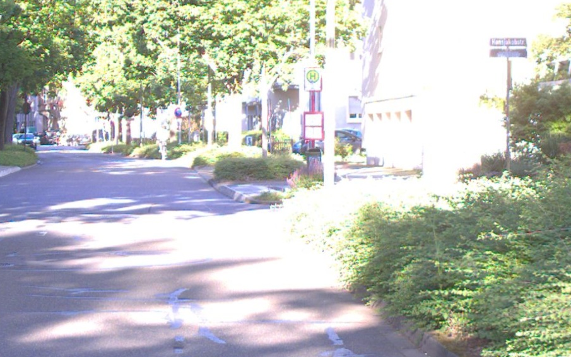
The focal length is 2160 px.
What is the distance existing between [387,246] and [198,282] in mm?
2058

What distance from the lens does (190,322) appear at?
1735 centimetres

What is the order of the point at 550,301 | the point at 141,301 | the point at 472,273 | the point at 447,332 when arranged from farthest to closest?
the point at 141,301 > the point at 447,332 > the point at 472,273 > the point at 550,301

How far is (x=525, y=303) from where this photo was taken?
476 inches

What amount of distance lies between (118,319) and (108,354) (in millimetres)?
2776

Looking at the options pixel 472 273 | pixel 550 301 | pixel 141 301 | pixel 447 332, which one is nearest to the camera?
pixel 550 301

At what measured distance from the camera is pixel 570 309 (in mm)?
10928

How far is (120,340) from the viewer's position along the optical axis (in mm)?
15853

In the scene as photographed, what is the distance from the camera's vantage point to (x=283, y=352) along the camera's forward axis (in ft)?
50.1

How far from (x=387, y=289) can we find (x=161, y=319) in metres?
2.61

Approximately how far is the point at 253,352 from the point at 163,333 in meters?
1.37

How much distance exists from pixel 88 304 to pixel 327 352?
402cm

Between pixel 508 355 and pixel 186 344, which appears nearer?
pixel 508 355

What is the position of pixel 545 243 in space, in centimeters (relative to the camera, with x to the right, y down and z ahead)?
(156, 38, 1307)

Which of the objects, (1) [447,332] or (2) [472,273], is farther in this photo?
(1) [447,332]

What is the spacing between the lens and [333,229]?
26.9 meters

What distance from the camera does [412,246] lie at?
1886cm

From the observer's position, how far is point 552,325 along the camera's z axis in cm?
1126

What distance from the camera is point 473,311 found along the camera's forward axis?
14.6 m

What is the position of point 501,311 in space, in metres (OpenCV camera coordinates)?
(1.35, 0.82, 13.62)

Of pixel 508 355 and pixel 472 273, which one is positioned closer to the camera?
pixel 508 355

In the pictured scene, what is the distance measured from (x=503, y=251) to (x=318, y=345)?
1.80 meters

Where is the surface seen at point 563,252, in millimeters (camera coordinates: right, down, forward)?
(1715, 455, 13503)
